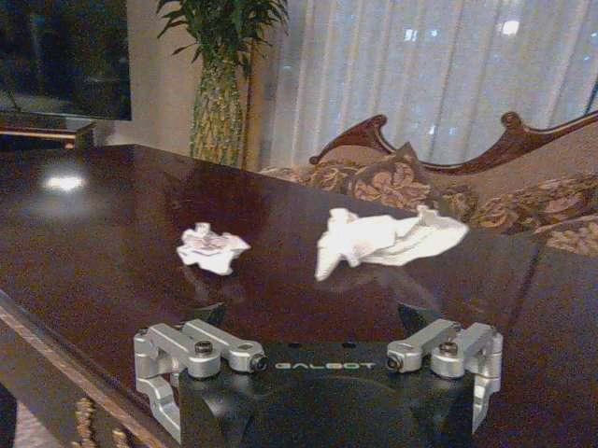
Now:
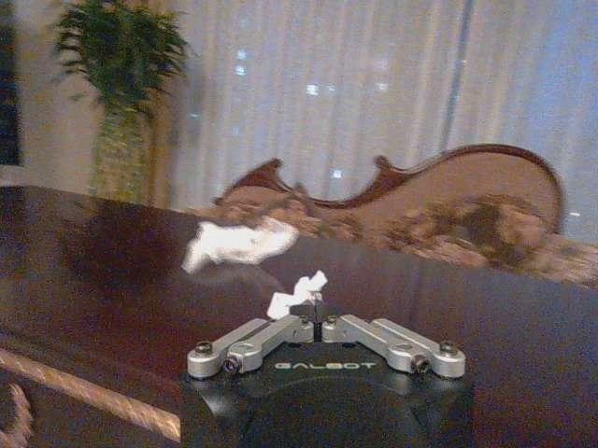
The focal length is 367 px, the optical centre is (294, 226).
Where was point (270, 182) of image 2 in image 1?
[373, 141]
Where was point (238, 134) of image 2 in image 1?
[337, 87]
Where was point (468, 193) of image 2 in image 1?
out of view
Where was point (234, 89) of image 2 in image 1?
[336, 36]
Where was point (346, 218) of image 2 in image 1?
[461, 187]
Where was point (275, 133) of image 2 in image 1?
[378, 85]
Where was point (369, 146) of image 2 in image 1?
[493, 100]
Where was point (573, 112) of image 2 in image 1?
out of view
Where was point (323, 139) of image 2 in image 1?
[434, 92]
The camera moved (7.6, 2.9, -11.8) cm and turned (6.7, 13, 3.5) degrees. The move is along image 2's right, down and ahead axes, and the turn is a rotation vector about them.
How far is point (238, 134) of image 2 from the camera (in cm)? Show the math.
Match in image 1: (337, 87)
Lens distortion: small
Without the rotation = (337, 87) rotated by (-6.7, -13, -3.5) degrees = (246, 134)
Parallax in x = 246 - 238 = 8 px, too small to triangulate
Estimated depth ≈ 271.3 cm
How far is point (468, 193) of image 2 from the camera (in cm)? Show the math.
Match in image 1: out of view, so can't triangulate
Estimated depth ≈ 166.0 cm
